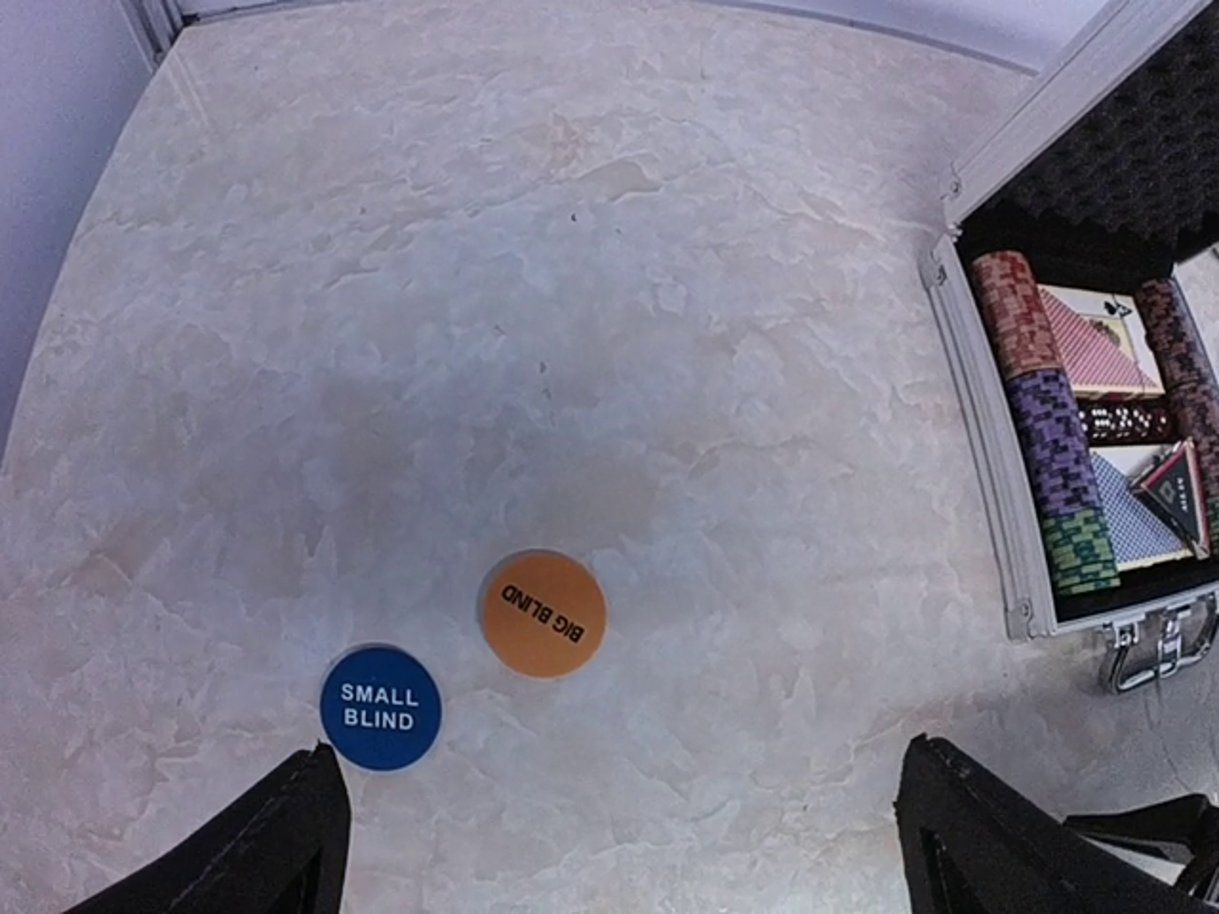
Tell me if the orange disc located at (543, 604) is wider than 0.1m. Nope.
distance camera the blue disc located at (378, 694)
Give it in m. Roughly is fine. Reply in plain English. The camera sees the blue disc located at (378, 694) at a depth of 0.24m.
